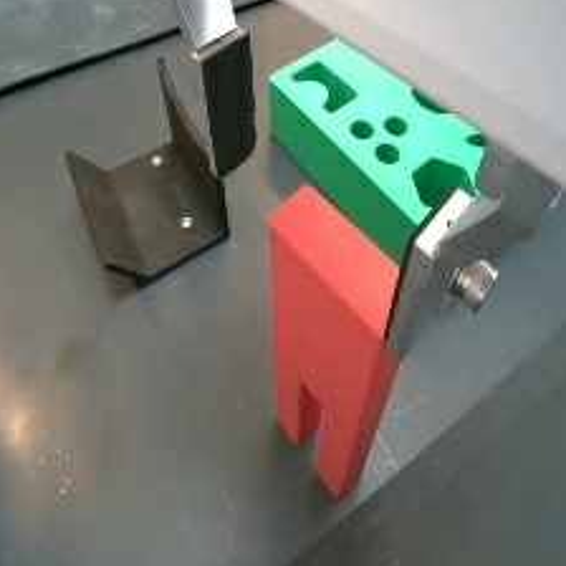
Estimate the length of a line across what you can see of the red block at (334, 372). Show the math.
Real size ≈ 15.1 cm
Edges: (334, 208), (334, 493)
Size in pixels = 493 − 208 = 285 px
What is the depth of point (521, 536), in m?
0.181
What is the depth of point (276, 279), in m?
0.180
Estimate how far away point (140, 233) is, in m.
0.354
